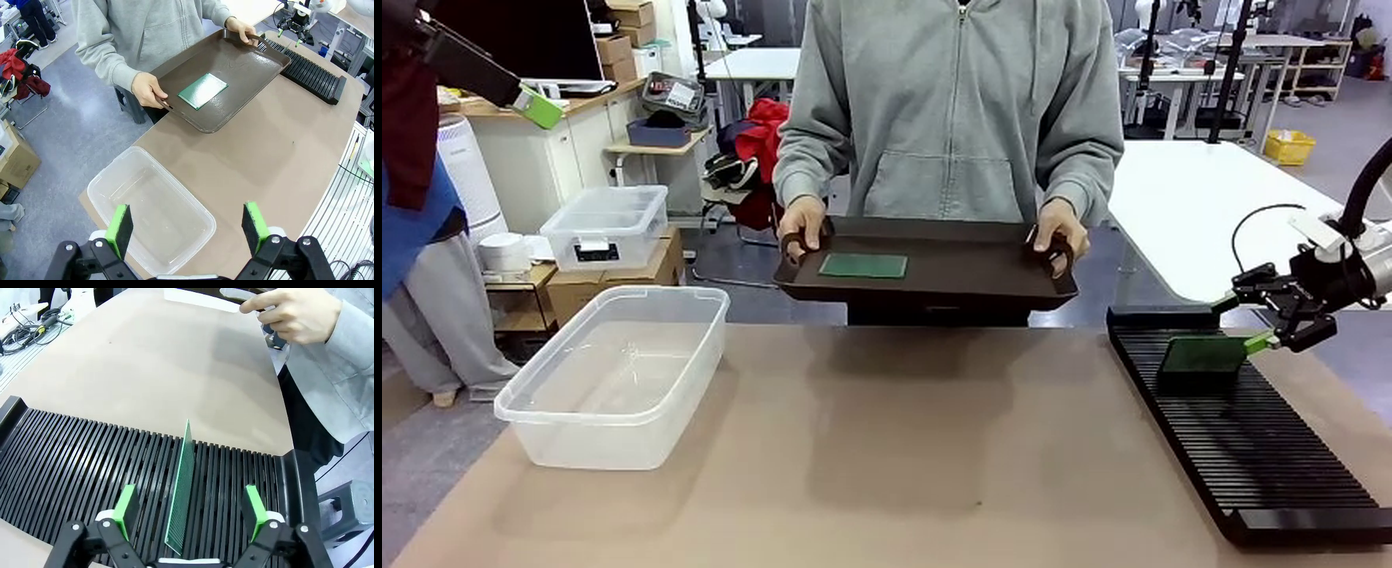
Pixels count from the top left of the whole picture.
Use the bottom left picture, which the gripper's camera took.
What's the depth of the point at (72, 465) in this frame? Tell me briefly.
In this image, the depth of the point at (72, 465) is roughly 236 mm.
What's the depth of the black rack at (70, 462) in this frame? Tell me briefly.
In this image, the depth of the black rack at (70, 462) is roughly 238 mm.
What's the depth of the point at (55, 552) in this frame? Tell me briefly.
In this image, the depth of the point at (55, 552) is roughly 69 mm.
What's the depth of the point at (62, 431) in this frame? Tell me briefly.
In this image, the depth of the point at (62, 431) is roughly 267 mm.
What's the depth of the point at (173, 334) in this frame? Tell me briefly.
In this image, the depth of the point at (173, 334) is roughly 514 mm.
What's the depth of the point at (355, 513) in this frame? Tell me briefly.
In this image, the depth of the point at (355, 513) is roughly 759 mm.
